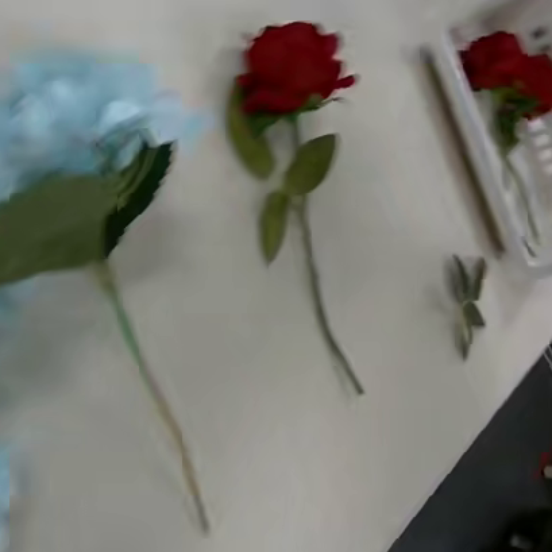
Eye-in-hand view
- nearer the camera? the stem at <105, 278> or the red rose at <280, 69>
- the stem
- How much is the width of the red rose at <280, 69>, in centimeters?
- approx. 8.1 centimeters
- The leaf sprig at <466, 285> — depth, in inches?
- approx. 25.3 inches
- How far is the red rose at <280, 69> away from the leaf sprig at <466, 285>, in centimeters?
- approx. 37.4 centimeters
